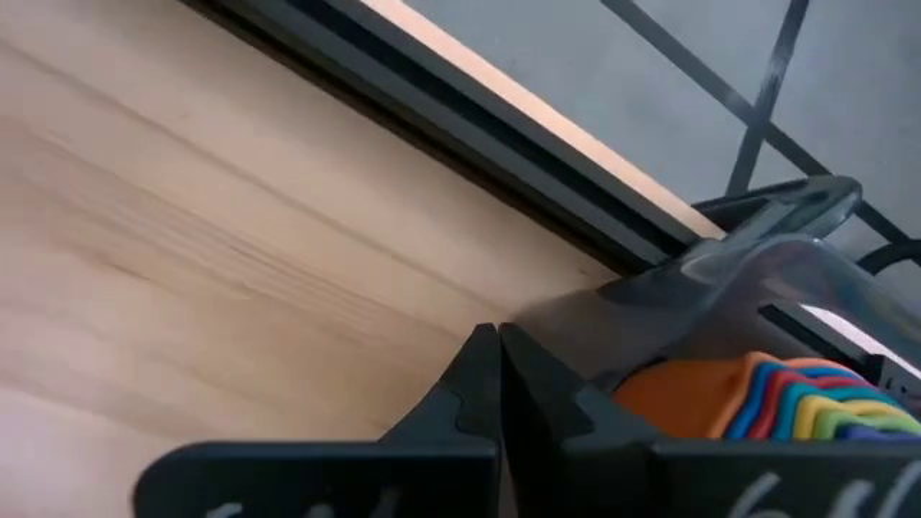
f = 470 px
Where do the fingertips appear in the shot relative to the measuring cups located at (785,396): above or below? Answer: above
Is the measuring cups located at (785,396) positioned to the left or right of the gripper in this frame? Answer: right
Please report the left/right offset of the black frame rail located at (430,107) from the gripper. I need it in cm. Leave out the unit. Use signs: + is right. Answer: -1.8
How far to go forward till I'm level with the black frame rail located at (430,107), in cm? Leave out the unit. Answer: 5.1
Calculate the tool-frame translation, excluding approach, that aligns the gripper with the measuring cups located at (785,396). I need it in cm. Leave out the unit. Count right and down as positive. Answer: 8.2, 2.6
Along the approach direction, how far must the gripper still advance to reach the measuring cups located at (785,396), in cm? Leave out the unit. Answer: 1.3
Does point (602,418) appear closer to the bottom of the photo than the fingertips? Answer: yes
